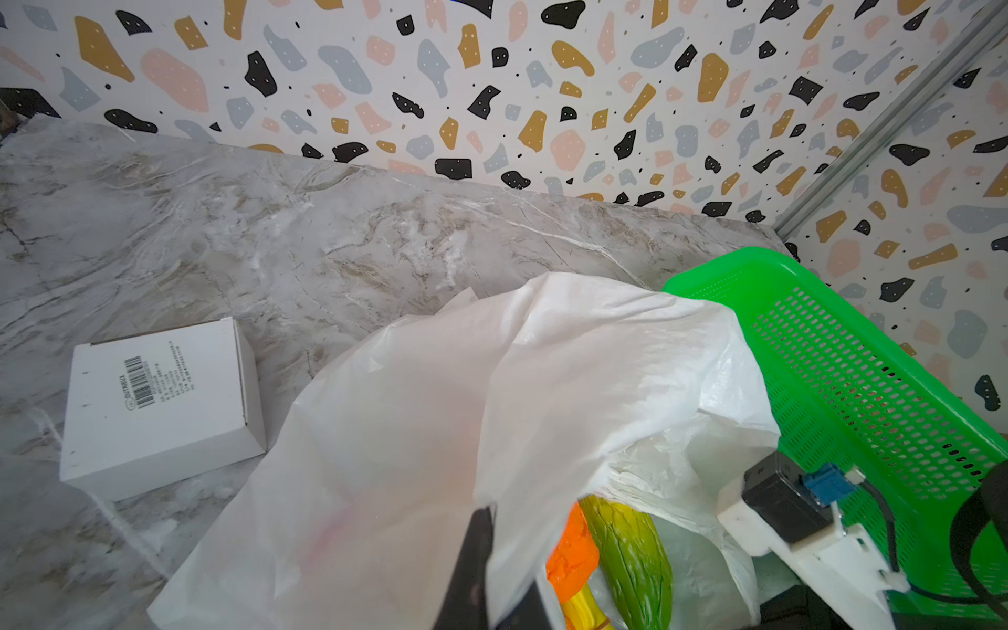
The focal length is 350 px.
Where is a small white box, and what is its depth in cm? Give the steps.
Pixel: (163, 399)
Edges: (141, 335), (169, 483)
Apparent span = sqrt((169 - 141)^2 + (483 - 335)^2) = 151 px
Physical span: about 10.0 cm
Depth = focal length * physical span / apparent span = 350 * 10.0 / 151 = 23.2 cm
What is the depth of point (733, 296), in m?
0.45
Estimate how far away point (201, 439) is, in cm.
22.8
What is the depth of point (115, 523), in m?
0.23
